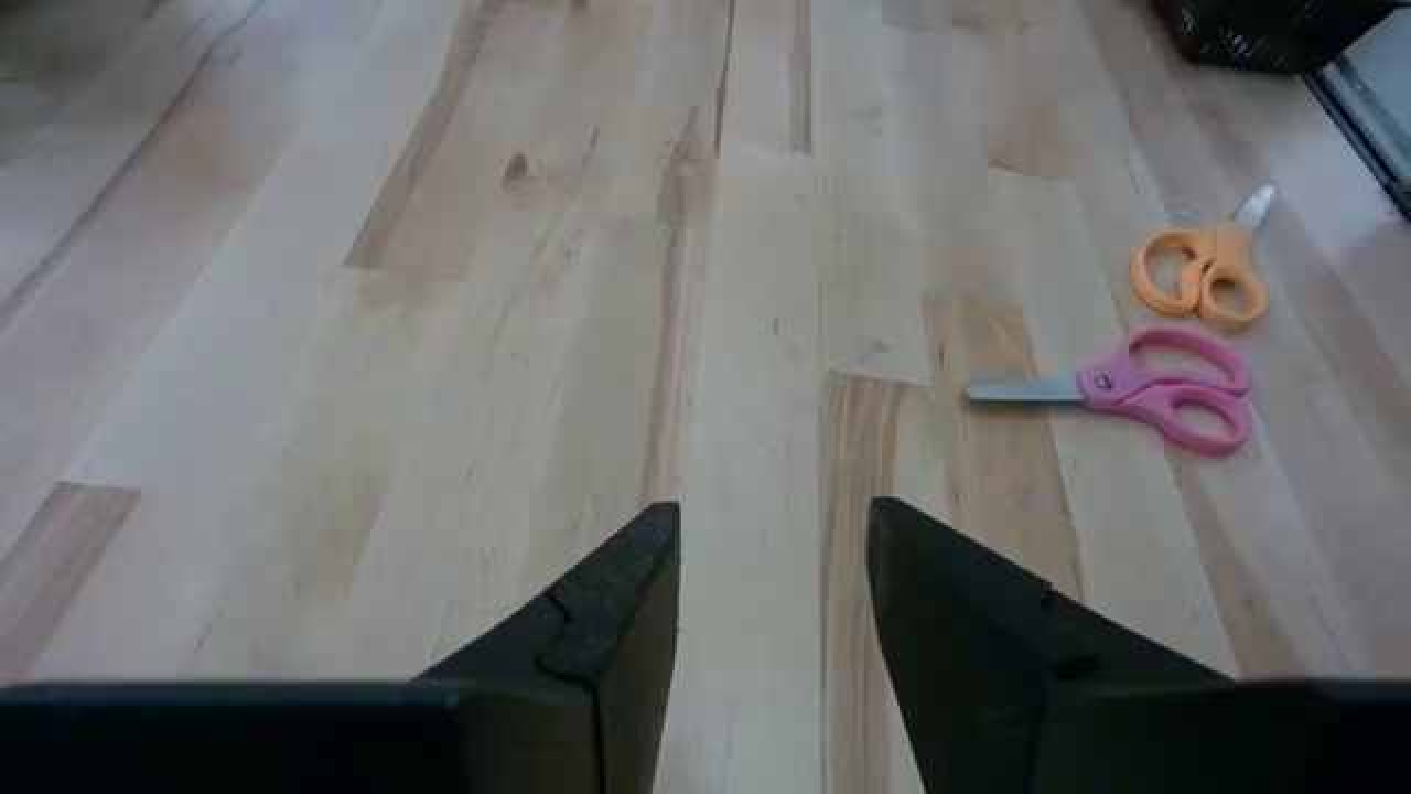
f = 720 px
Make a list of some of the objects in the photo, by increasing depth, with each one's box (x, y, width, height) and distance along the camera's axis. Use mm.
- pink scissors: [966, 329, 286, 125], 264 mm
- orange scissors: [1129, 185, 145, 148], 318 mm

